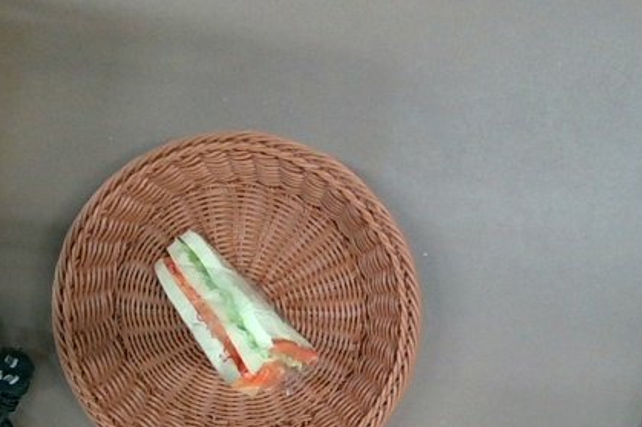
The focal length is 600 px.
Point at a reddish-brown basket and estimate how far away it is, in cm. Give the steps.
Location: (284, 211)
Opposite edges: (54, 311), (419, 311)
Apparent size = 419 - 54 = 365 px
Real size ≈ 29.0 cm
Distance = focal length · real size / apparent size = 600 · 29.0 / 365 = 47.7 cm
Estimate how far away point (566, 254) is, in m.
0.513
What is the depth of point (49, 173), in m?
0.506
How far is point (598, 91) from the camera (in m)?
0.487
